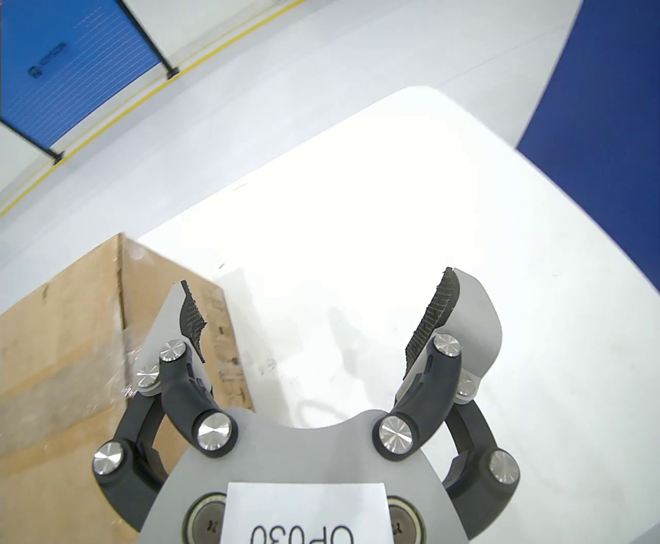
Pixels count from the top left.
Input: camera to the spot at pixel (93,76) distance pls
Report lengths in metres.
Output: approximately 1.901 m
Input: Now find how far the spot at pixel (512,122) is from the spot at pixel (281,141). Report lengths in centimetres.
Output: approximately 115.9 cm
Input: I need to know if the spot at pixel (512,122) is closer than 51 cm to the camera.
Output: no
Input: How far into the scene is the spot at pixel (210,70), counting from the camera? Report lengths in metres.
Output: approximately 1.972 m
